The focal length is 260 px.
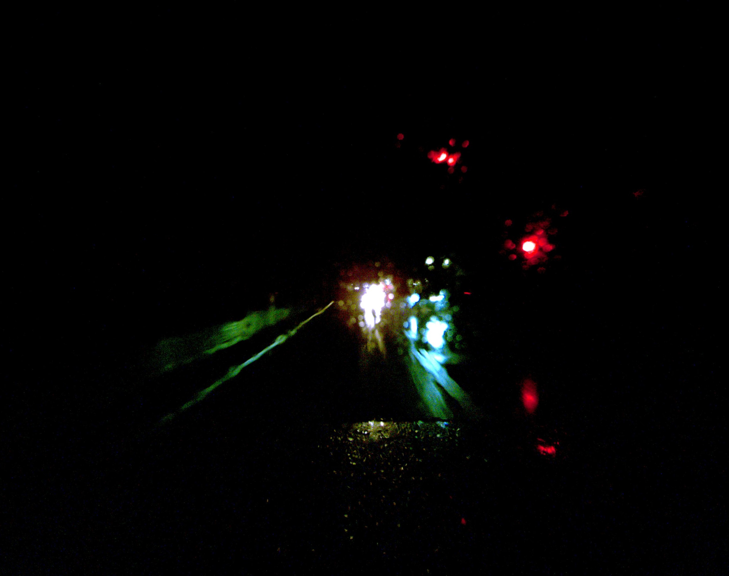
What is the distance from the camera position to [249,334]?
7.18m

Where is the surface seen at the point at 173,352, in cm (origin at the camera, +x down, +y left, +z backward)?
(104, 322, -430)

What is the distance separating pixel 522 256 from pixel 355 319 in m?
7.80

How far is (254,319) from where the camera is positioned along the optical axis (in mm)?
7739

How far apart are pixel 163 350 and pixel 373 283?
4430 cm

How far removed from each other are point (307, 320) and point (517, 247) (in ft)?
108

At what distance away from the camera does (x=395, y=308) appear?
171 ft

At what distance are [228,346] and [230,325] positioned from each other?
50 centimetres

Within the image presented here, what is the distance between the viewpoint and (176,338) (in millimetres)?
4362

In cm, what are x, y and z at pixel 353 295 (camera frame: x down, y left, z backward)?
(72, 184, -3741)

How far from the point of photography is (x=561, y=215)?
1018 cm

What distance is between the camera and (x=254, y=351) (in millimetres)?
6456

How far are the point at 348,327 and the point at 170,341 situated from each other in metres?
6.59

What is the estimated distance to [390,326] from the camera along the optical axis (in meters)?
10.4

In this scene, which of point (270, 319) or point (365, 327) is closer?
point (270, 319)

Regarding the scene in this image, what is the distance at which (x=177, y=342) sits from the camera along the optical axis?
14.4 ft

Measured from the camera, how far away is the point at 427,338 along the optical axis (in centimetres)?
811

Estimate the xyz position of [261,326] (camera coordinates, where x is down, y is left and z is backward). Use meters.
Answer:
(1.14, 3.29, -8.06)

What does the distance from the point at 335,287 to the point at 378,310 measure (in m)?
45.2
